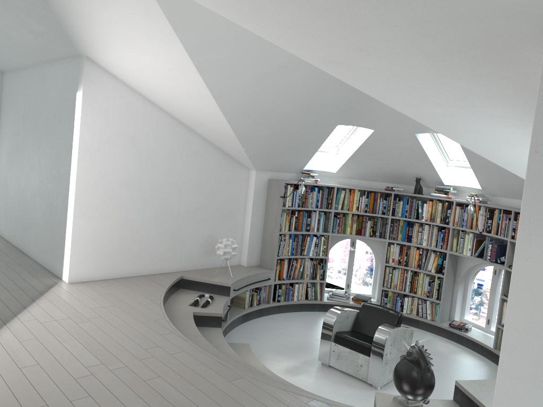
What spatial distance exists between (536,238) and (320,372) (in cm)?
374

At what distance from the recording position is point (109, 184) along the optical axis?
222 inches

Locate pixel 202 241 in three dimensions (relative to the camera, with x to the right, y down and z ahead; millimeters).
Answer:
(-979, 742, 6704)

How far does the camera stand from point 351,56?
313cm

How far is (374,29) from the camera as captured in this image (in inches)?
109

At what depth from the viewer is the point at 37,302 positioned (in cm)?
474

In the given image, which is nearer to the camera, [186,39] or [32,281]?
[186,39]

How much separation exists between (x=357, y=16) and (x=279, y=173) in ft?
15.6

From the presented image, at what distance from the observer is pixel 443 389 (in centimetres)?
530

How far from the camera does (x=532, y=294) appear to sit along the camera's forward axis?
7.36ft

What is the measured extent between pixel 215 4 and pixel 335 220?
16.0 feet

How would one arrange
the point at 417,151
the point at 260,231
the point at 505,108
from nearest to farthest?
1. the point at 505,108
2. the point at 417,151
3. the point at 260,231

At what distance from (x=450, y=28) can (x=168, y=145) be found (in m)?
4.31

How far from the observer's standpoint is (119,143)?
567cm

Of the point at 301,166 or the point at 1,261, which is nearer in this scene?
the point at 1,261

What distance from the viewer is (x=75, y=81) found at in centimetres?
545

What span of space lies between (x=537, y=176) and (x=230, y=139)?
4.28 m

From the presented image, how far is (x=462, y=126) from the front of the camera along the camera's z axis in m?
3.41

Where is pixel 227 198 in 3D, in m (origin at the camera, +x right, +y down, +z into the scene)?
(-0.65, 0.14, 6.91)

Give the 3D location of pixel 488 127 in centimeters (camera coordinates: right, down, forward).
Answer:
(152, -43, 329)

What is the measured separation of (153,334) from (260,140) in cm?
287

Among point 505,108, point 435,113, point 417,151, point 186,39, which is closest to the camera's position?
point 505,108
